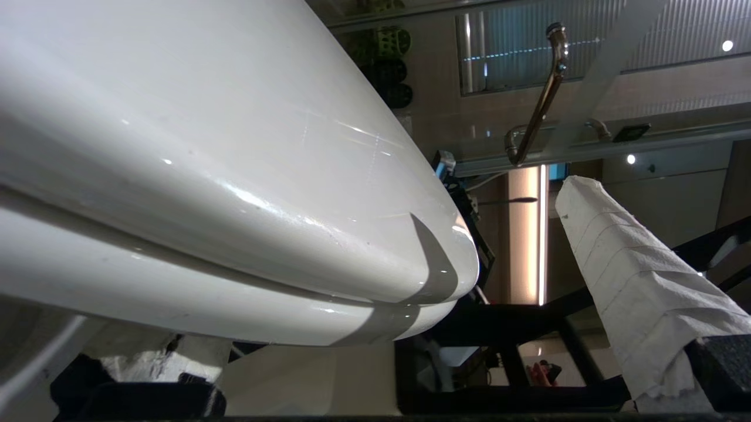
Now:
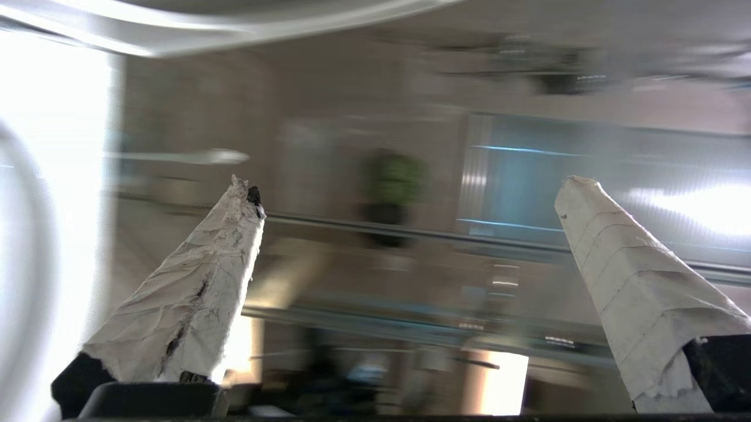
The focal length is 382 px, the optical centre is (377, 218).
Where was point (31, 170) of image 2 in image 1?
out of view
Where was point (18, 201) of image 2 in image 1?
out of view
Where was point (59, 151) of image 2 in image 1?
out of view
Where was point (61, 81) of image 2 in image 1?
out of view
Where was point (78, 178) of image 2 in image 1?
out of view
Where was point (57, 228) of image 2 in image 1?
out of view
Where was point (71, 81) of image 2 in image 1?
out of view
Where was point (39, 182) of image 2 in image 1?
out of view
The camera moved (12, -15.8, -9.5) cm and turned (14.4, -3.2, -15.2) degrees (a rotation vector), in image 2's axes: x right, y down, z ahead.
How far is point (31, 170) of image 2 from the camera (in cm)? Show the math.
Same point in image 1: out of view, so can't triangulate
Depth ≈ 41.9 cm
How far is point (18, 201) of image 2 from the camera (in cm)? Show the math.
Same point in image 1: out of view, so can't triangulate
Depth ≈ 43.4 cm
